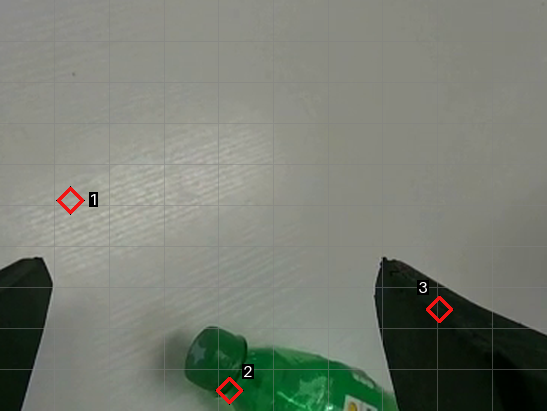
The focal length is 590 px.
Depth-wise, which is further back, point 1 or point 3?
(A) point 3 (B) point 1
(B)

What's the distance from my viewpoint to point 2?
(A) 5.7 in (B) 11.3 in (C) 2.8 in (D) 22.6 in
(B)

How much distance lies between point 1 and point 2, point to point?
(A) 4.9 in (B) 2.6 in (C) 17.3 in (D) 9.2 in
(A)

